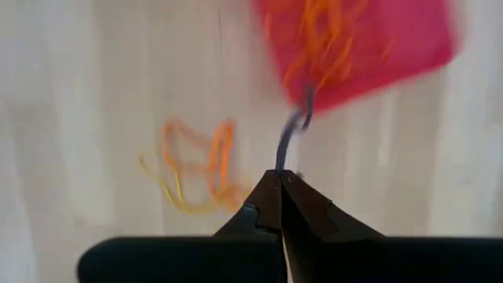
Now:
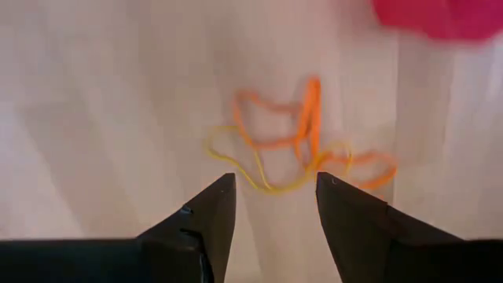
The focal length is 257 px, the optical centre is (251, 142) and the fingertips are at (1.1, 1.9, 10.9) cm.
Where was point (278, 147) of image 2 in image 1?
[195, 174]
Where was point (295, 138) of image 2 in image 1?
[209, 169]
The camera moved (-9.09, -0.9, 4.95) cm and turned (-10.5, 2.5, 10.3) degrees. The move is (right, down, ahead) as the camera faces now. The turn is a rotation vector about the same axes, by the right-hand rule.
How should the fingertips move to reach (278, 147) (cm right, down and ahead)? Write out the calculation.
Match in image 1: (195, 174)
Lens distortion: small
Corrected for the turn = (195, 174) rotated by (10.5, -2.5, -10.3) degrees = (186, 138)
Disparity in x = 186 - 278 = -92 px
Pixels from centre = 186 - 251 = -65 px
Depth = (focal length * move right - pixels from centre * move ahead) / disparity = (257 * (-9.09) - (-65) * 4.95) / (-92) = (-2336.13 - (-321.75)) / (-92) = -2014.38 / (-92) = 21.9 cm
Right of the camera = (x - centre x) * depth / focal length = (278 - 251) * 21.9 / 257 = 2.3 cm
Down from the camera = (y - centre y) * depth / focal length = (147 - 142) * 21.9 / 257 = 0.4 cm
From the fingertips = (right, down, depth) - fingertips = (2.3, 0.4, 21.9) - (1.1, 1.9, 10.9) = (1.2, -1.5, 11.0) cm
Between the fingers? no
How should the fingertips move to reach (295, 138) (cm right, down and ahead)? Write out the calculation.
Match in image 1: (209, 169)
Lens distortion: small
Corrected for the turn = (209, 169) rotated by (10.5, -2.5, -10.3) degrees = (199, 130)
Disparity in x = 199 - 295 = -96 px
Pixels from centre = 199 - 251 = -52 px
Depth = (focal length * move right - pixels from centre * move ahead) / disparity = (257 * (-9.09) - (-52) * 4.95) / (-96) = (-2336.13 - (-257.4)) / (-96) = -2078.73 / (-96) = 21.7 cm
Right of the camera = (x - centre x) * depth / focal length = (295 - 251) * 21.7 / 257 = 3.7 cm
Down from the camera = (y - centre y) * depth / focal length = (138 - 142) * 21.7 / 257 = -0.3 cm
From the fingertips = (right, down, depth) - fingertips = (3.7, -0.3, 21.7) - (1.1, 1.9, 10.9) = (2.6, -2.2, 10.8) cm
Between the fingers? no
